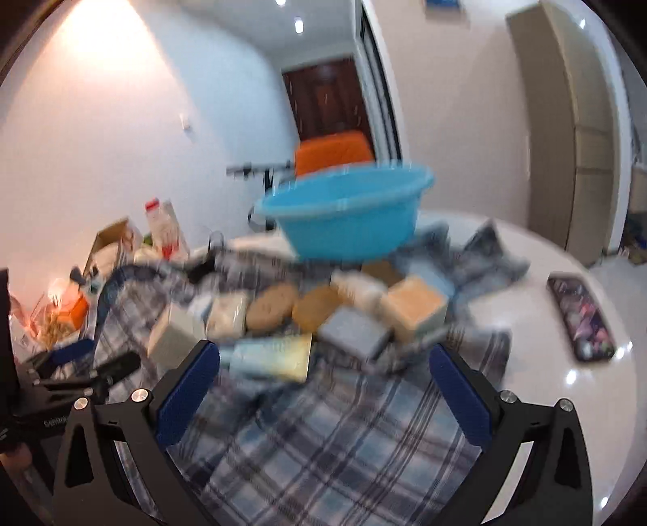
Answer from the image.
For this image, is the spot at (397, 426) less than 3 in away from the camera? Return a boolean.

false

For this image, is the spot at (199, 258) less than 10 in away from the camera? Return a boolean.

false

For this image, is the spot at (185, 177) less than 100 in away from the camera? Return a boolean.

true

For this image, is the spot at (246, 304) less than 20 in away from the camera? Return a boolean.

true

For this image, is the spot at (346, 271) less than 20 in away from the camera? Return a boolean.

true

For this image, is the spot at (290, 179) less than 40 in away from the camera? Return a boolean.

false

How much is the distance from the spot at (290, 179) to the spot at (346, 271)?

roughly 63.2 in

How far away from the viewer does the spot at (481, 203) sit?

roughly 55.5 in

